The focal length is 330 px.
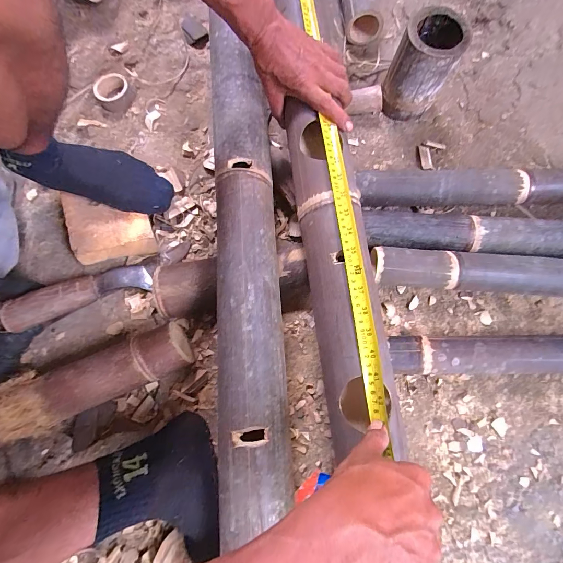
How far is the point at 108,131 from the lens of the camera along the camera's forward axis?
640mm

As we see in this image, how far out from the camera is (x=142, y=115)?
0.632 metres

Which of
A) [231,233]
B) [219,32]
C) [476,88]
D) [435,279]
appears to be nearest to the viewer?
[231,233]

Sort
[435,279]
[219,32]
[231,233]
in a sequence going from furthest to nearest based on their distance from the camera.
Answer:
[219,32] > [435,279] > [231,233]

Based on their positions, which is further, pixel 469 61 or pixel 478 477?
pixel 469 61

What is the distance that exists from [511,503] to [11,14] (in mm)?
689

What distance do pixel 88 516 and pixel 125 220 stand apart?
1.241ft

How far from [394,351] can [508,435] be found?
21.4cm

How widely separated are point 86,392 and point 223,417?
0.194m

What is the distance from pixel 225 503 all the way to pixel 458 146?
660mm

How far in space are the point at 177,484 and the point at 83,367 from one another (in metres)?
0.192

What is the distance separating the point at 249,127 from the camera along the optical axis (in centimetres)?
47.6

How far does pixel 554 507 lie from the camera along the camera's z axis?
433 millimetres

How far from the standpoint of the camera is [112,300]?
1.724 ft

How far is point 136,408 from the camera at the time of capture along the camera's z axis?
1.618ft

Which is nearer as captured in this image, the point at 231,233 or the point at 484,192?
the point at 231,233

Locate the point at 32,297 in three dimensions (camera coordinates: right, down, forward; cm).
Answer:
(-34.4, 2.3, 47.0)

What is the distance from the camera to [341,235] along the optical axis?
406mm

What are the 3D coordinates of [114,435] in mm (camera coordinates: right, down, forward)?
(-236, 219, 479)

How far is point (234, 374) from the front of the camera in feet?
1.254

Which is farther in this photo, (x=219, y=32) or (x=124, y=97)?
(x=124, y=97)

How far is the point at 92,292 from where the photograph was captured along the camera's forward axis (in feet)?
1.646

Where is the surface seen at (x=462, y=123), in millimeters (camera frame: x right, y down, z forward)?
(341, -297, 595)
